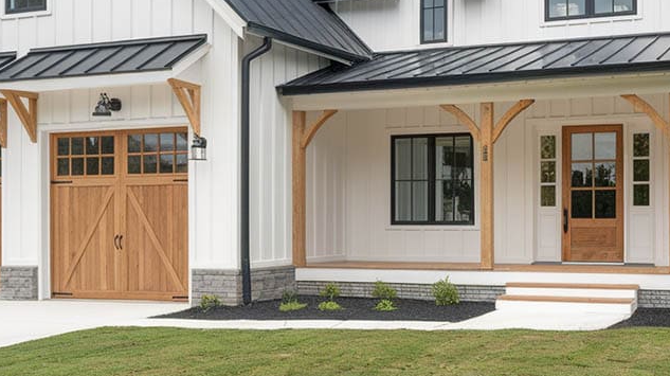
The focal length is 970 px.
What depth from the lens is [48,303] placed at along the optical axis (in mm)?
14045

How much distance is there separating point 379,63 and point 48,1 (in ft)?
16.2

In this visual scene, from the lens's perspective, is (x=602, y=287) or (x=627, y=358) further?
(x=602, y=287)

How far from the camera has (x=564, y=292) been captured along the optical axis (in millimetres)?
12116

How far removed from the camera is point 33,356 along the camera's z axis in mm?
9106

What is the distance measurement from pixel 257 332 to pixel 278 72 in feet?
15.5

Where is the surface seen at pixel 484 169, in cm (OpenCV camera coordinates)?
(197, -24, 1268)

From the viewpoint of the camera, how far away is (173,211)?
1367 cm

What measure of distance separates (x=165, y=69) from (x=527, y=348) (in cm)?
607

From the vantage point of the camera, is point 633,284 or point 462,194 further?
point 462,194

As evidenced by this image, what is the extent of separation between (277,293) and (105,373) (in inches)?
221

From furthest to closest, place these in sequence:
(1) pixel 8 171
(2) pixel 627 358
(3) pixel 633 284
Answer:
(1) pixel 8 171, (3) pixel 633 284, (2) pixel 627 358

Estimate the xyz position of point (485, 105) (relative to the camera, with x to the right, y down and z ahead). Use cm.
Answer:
(199, -109, 1268)

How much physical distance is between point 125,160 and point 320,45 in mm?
3218

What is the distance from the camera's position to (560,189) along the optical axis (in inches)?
561

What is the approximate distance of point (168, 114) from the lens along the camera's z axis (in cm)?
1357

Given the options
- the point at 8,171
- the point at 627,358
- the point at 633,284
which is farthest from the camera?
the point at 8,171

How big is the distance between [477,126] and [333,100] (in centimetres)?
213

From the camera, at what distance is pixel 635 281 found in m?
11.8

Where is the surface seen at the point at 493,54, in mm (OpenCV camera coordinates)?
(2285, -1920, 13708)

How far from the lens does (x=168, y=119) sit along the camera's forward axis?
1358 centimetres

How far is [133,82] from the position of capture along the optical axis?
1268cm

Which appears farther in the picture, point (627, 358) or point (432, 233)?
point (432, 233)
